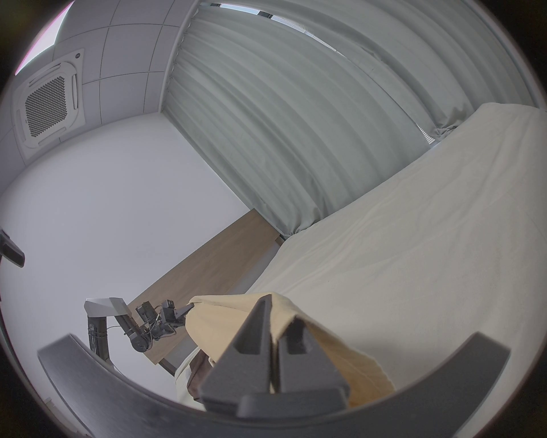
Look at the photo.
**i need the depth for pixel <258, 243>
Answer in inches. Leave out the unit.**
53.7

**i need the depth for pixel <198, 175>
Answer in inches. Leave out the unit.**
57.0

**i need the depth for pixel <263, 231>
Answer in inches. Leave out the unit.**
57.3

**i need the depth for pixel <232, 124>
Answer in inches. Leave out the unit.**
46.7

